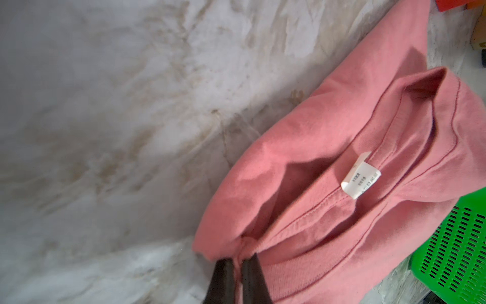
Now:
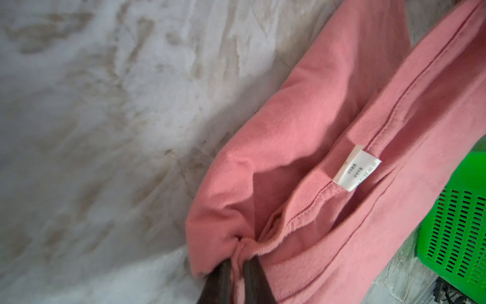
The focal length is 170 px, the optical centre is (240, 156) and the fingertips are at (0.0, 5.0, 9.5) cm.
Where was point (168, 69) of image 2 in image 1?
[227, 33]
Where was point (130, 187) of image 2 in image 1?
[178, 137]
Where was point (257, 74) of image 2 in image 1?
[299, 56]
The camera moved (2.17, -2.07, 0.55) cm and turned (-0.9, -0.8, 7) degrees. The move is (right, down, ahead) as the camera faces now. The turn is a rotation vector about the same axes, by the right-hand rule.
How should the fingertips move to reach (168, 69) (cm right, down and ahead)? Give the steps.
Same point in image 1: (227, 33)
Lens distortion: small
With the camera's turn undone = (227, 33) rotated by (0.9, 0.8, -7) degrees = (214, 31)
Shift in x = 214 - 168 = 46 px
Pixels from centre = 214 - 240 = -26 px
Depth = (focal length * move right - pixels from centre * move ahead) / shift = (170 * 2.17 - (-26) * 0.55) / 46 = (368.9 - (-14.3)) / 46 = 383.2 / 46 = 8.3 cm
Right of the camera: about -3.5 cm
Down from the camera: about -4.0 cm
From the fingertips = (right, down, depth) - fingertips = (-3.5, -4.0, 8.3) - (0.0, 5.0, 9.5) = (-3.5, -9.0, -1.2) cm
Would closing now pinch that exact spot? no
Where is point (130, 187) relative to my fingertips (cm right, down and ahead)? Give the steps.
Same point in image 1: (178, 137)
Lens distortion: small
With the camera's turn undone = (178, 137) rotated by (0.9, 0.8, -7) degrees = (179, 142)
Shift in x = 179 - 130 = 49 px
Pixels from centre = 179 - 240 = -61 px
Depth = (focal length * move right - pixels from centre * move ahead) / shift = (170 * 2.17 - (-61) * 0.55) / 49 = (368.9 - (-33.55)) / 49 = 402.45 / 49 = 8.2 cm
Right of the camera = (x - centre x) * depth / focal length = (130 - 240) * 8.2 / 170 = -5.3 cm
Down from the camera = (y - centre y) * depth / focal length = (187 - 156) * 8.2 / 170 = 1.5 cm
From the fingertips = (right, down, depth) - fingertips = (-5.3, 1.5, 8.2) - (0.0, 5.0, 9.5) = (-5.3, -3.5, -1.3) cm
Would closing now pinch that exact spot? no
